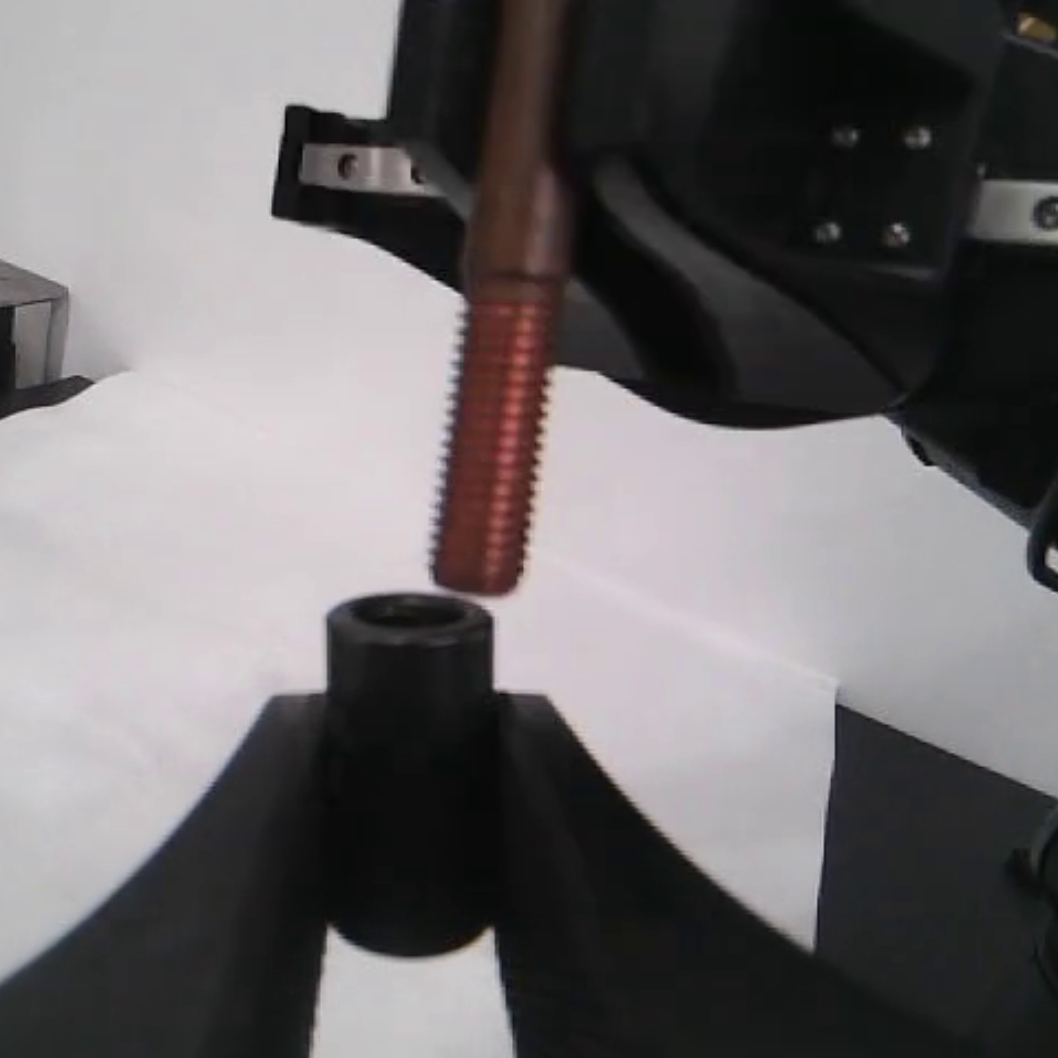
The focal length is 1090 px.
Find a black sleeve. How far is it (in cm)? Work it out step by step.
Location: (414, 763)
Opposite edges: (410, 595), (410, 955)
Size in the image = 955 - 595 = 360 px
Actual size ≈ 3.5 cm
Distance = focal length × actual size / size in the image = 1090 × 3.5 / 360 = 10.6 cm
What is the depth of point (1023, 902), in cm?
55.6
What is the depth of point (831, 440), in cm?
66.9
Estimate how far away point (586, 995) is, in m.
0.068
